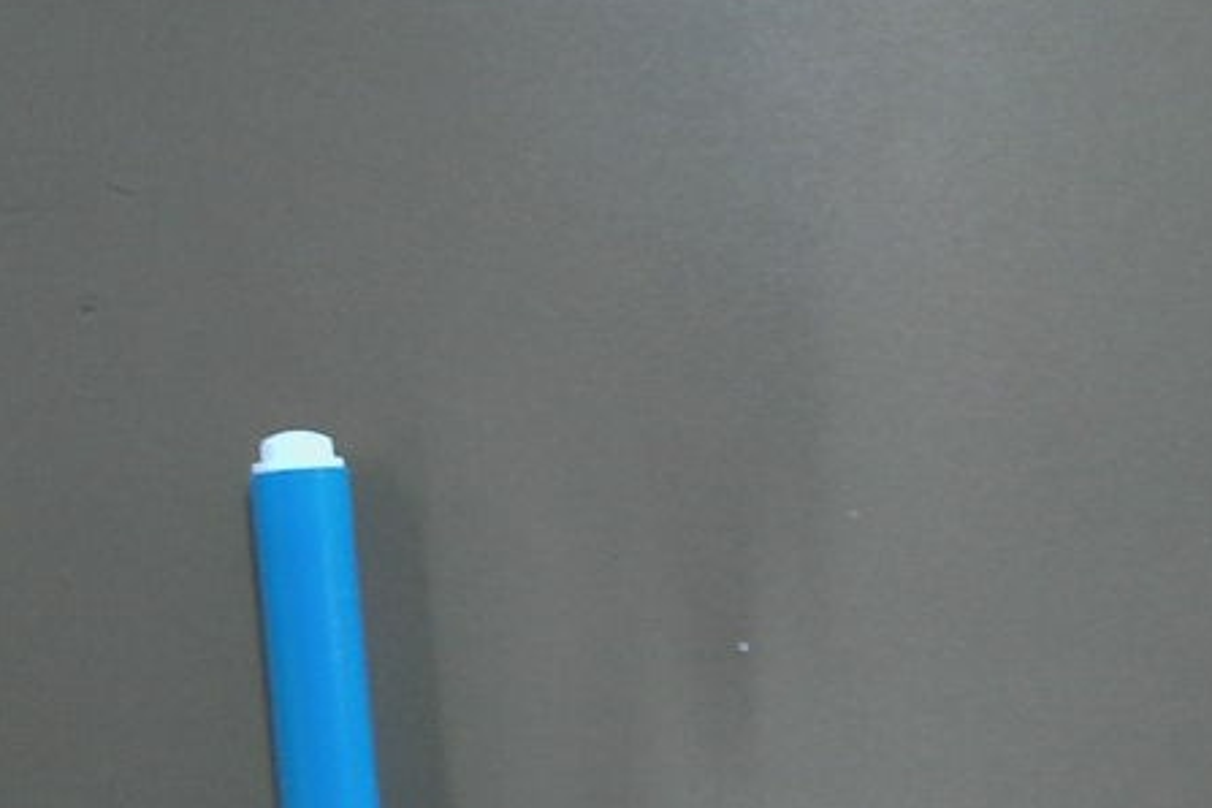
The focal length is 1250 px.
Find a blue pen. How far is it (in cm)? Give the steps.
Position in the image: (302, 494)
Edge pixels: (276, 768), (373, 758)
Size in the image = √((373 - 276)² + (768 - 758)²) = 98 px
Physical size ≈ 1.5 cm
Distance = focal length × physical size / size in the image = 1250 × 1.5 / 98 = 19.1 cm
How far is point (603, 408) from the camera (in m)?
0.211
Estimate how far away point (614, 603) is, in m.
0.210
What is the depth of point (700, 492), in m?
0.210
